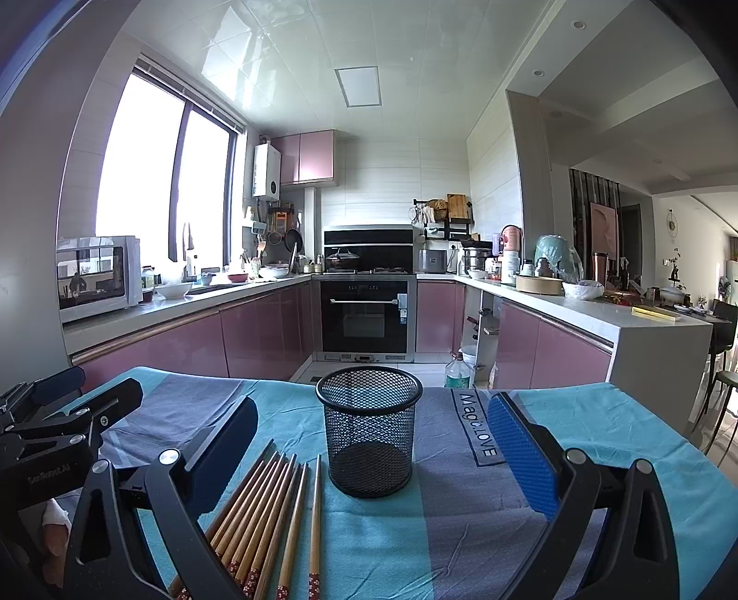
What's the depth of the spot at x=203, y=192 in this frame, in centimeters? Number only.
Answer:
177
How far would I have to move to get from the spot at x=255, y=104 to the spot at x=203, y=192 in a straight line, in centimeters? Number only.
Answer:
87
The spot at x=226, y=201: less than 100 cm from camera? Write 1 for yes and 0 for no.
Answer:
0
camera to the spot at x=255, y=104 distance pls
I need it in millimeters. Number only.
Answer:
1705
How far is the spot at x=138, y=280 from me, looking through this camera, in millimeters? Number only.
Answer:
766
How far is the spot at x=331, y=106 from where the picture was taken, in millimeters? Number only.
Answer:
1917
